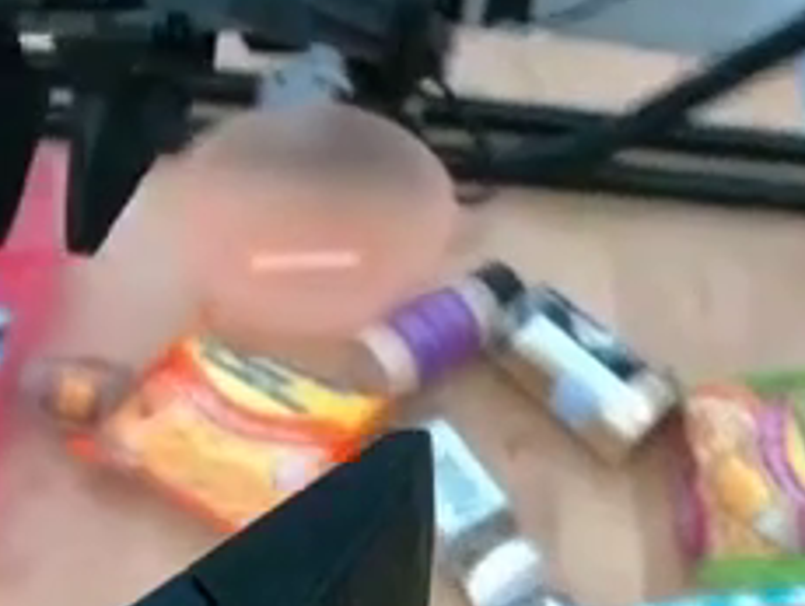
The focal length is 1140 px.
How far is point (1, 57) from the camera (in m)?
0.412
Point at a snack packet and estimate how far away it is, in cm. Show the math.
Position in the image: (775, 485)
Opposite edges: (777, 373), (777, 583)
Apparent size = 583 − 373 = 210 px
Real size ≈ 13.1 cm
Depth = focal length × real size ÷ apparent size = 1140 × 13.1 ÷ 210 = 71.1 cm
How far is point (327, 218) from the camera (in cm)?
76.3
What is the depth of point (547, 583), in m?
0.625
